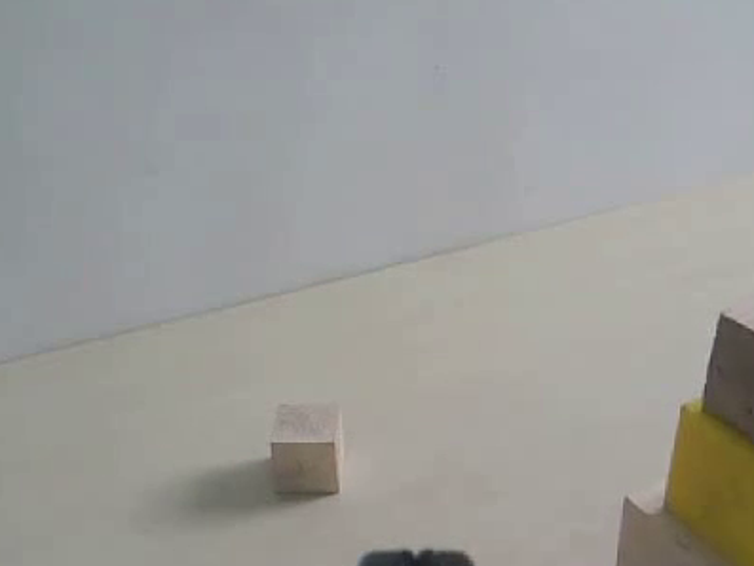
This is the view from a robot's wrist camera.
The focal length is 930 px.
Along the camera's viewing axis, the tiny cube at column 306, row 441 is 550 millimeters out.
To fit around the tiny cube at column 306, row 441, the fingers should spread 41 millimeters.
